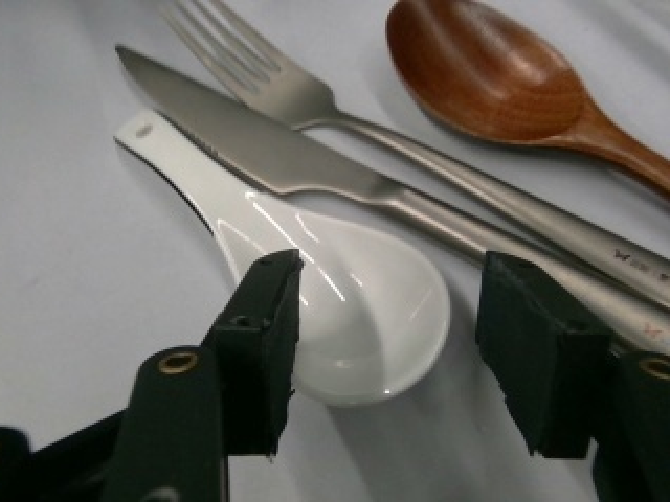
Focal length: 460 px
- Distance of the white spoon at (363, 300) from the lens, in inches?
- 4 in
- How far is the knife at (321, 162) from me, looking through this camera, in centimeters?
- 14 cm
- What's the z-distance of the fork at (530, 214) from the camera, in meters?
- 0.12 m
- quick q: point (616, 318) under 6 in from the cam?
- yep
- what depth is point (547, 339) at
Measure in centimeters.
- 7 cm
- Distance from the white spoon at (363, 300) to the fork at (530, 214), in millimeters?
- 56 mm
